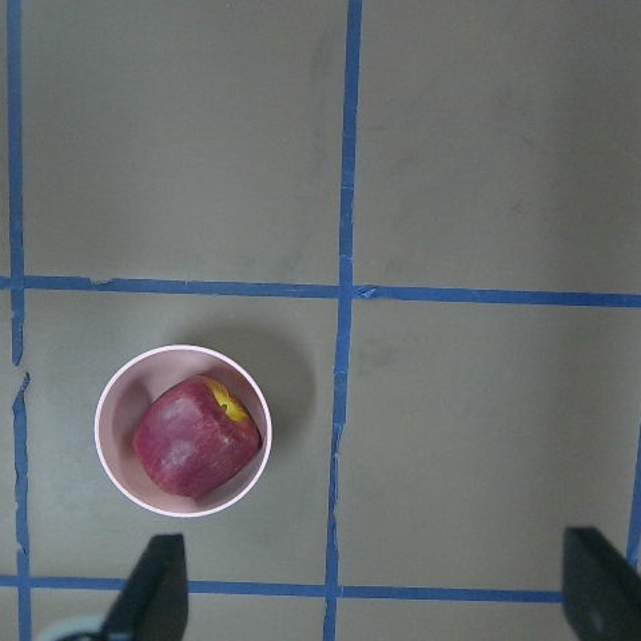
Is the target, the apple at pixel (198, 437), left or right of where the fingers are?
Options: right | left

left

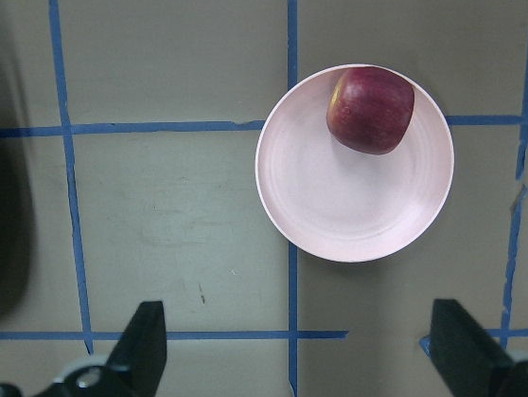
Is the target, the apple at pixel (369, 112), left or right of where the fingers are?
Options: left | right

right

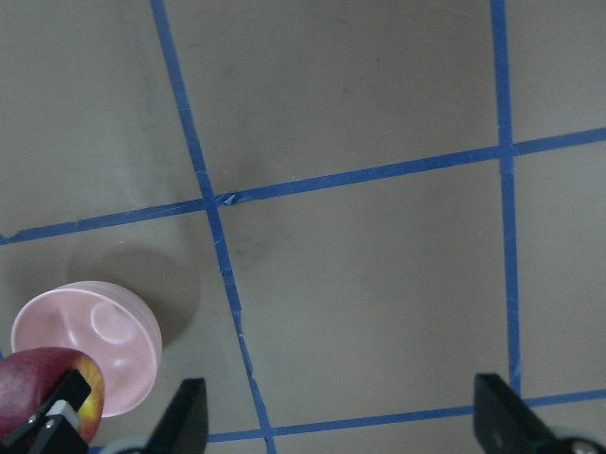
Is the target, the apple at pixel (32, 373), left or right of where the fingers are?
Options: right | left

left

